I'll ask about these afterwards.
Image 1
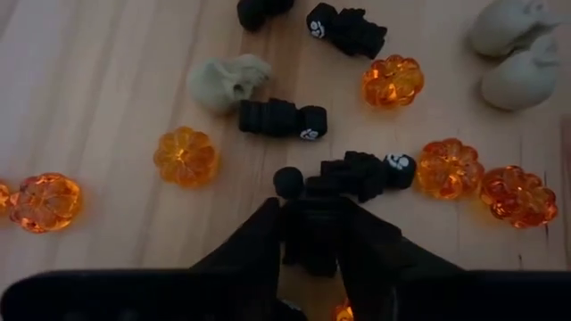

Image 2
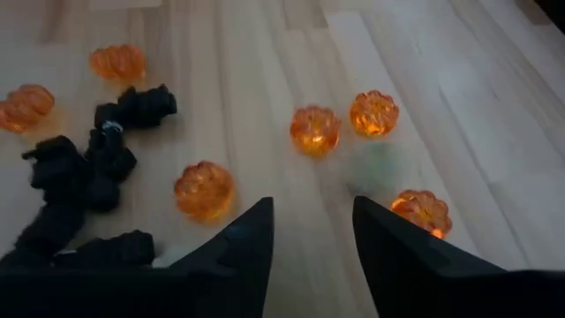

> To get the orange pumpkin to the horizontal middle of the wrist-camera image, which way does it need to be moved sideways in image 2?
right
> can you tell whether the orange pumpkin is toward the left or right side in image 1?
right
